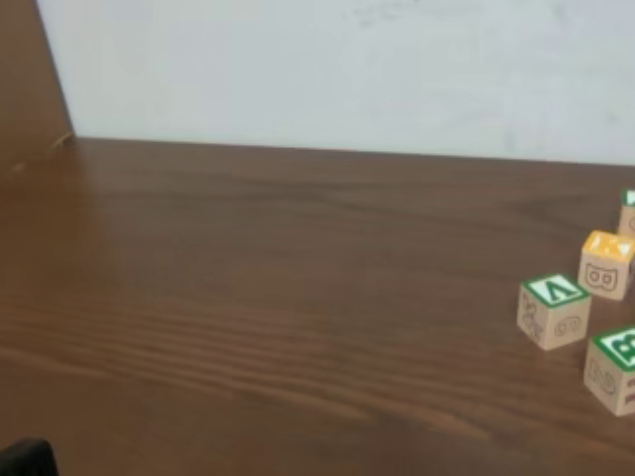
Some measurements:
The width of the wooden block at (551, 317) is 0.040 m.
